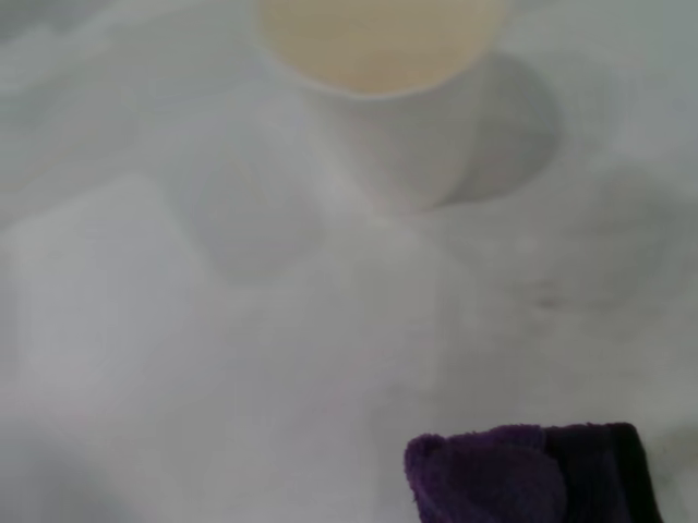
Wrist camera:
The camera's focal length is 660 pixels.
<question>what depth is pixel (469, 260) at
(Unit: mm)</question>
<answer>It's roughly 247 millimeters from the lens.</answer>
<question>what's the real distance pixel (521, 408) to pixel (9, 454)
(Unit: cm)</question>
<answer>It's about 18.3 centimeters.</answer>
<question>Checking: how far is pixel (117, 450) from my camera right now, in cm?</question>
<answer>The camera is 23.6 centimeters from pixel (117, 450).</answer>
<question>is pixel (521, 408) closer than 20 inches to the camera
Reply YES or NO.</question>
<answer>YES.</answer>
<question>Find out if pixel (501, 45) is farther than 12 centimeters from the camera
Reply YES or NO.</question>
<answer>YES.</answer>
